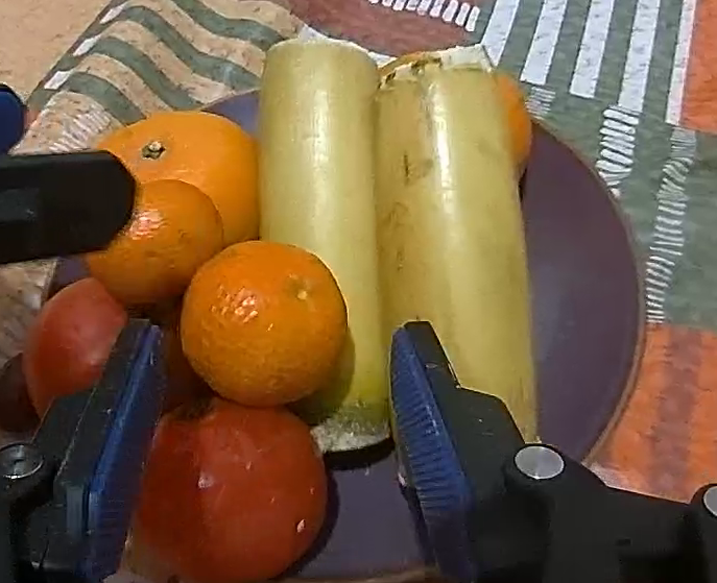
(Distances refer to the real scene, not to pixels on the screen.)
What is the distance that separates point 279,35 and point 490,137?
6.54 inches

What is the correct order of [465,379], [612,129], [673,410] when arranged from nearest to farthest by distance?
[465,379] < [673,410] < [612,129]

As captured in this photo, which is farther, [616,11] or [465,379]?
[616,11]

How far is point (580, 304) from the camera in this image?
0.194 metres

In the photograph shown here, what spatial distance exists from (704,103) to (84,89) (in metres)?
0.283

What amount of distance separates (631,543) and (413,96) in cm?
11.9

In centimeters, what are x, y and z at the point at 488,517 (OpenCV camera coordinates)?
(1.7, 2.9, 7.8)

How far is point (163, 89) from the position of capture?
263mm

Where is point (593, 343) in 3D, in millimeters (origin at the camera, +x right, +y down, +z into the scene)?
(70, 17, 185)

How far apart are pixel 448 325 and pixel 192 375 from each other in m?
0.063

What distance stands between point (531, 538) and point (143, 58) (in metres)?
0.256

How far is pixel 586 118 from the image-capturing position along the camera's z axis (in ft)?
0.878

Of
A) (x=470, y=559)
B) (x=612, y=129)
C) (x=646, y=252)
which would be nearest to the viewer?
(x=470, y=559)

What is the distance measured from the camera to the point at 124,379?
0.317 ft

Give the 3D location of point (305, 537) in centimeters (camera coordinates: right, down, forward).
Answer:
(-1.1, 5.7, 14.1)

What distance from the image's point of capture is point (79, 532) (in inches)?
2.72

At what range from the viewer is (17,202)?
0.089 meters

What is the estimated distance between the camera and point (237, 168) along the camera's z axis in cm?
18.5

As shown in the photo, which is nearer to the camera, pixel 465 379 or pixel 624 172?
pixel 465 379

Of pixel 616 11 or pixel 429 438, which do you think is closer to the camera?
pixel 429 438

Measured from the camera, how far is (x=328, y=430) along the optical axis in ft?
0.535

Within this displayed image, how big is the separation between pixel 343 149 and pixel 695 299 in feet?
0.435

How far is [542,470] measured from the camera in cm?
8.3
